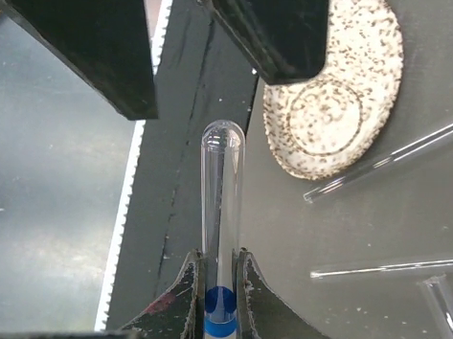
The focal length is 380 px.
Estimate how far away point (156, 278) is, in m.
0.389
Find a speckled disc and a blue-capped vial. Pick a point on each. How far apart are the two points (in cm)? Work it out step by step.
Speckled disc: at (335, 84), depth ≈ 32.8 cm
Blue-capped vial: at (221, 190), depth ≈ 10.8 cm
Difference in the image plane ≈ 14.0 cm
Depth difference = 32.8 − 10.8 = 22.0 cm
Straight-line distance = √(difference in the image plane² + depth difference²) = √(14.0² + 22.0²) = 26.1 cm
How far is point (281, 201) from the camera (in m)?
0.347
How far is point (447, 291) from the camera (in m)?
0.292
